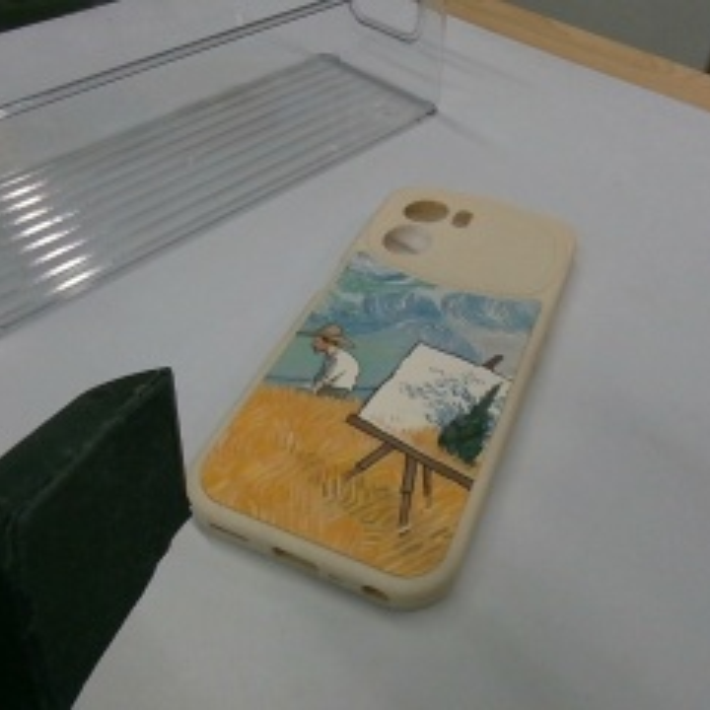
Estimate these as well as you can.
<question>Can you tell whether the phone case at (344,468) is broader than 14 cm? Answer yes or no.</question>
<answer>no</answer>
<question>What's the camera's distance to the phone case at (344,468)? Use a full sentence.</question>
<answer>The phone case at (344,468) appears at a camera distance of 18 cm.</answer>
